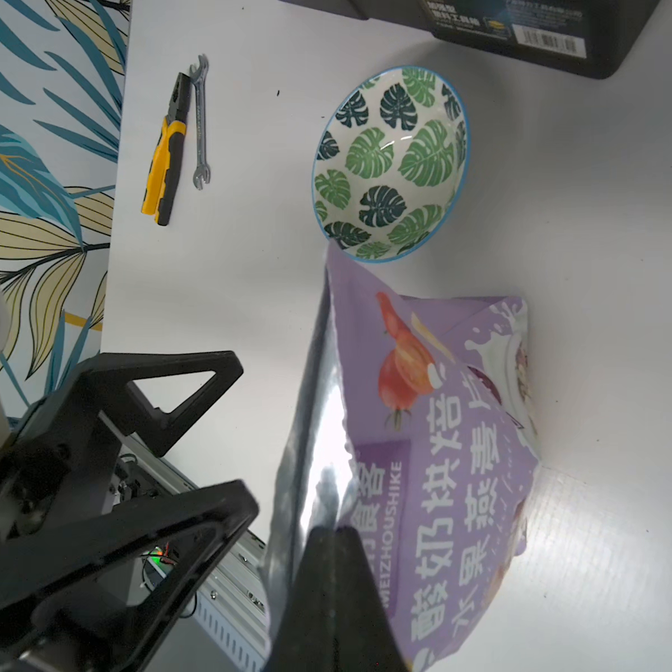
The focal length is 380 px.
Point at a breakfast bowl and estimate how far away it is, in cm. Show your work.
Pixel: (391, 162)
Edges: (325, 130), (458, 196)
Span in pixels = sqrt((458 - 325)**2 + (196 - 130)**2) = 148 px
Physical span ~ 11.2 cm
Depth = focal length * physical span / span in pixels = 380 * 11.2 / 148 = 28.8 cm
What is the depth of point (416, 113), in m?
0.276
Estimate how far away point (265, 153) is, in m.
0.405
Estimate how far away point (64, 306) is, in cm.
65.1
